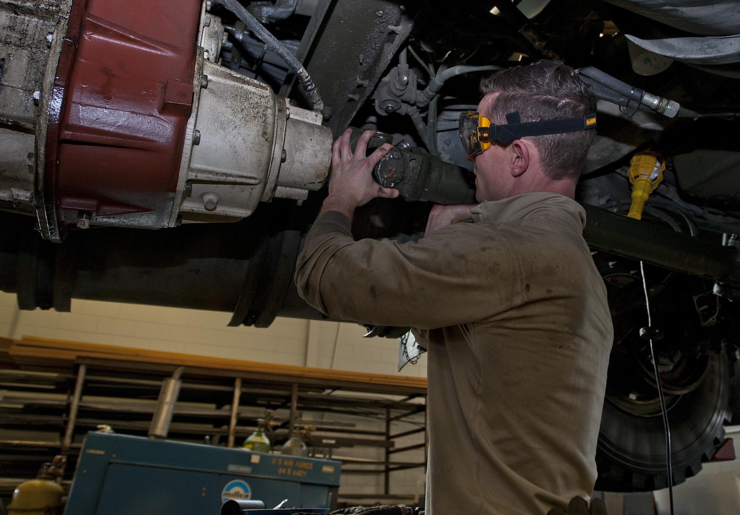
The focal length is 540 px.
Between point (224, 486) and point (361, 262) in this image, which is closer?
point (361, 262)

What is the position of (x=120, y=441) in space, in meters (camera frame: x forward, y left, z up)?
(3.31, 1.55, -1.15)

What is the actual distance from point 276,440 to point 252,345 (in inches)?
55.7

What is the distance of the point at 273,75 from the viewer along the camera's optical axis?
63.7 inches

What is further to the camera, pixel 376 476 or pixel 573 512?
pixel 376 476

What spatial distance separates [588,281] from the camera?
1083 mm

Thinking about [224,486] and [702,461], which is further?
[224,486]

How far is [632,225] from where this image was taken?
168cm

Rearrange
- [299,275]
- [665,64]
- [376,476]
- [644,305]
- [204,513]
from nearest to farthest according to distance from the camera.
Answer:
[299,275]
[665,64]
[644,305]
[204,513]
[376,476]

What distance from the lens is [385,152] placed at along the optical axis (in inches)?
53.2

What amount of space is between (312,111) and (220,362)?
4.69 meters

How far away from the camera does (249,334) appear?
23.8 feet

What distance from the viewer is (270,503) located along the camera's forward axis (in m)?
3.70

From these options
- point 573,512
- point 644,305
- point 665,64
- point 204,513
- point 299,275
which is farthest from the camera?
point 204,513

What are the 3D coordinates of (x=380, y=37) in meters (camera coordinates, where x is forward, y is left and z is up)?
(1.36, -0.03, 0.55)

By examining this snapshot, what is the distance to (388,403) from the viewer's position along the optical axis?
6461 millimetres

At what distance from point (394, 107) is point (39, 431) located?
5.92 metres

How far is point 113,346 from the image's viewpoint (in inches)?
214

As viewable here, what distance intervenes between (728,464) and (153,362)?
5366mm

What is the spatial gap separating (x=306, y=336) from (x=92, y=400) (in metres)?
2.72

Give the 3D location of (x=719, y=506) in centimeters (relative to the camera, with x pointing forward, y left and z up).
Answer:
(372, -240, -172)

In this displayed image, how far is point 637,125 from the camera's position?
1652 millimetres

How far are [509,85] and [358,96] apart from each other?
41 cm
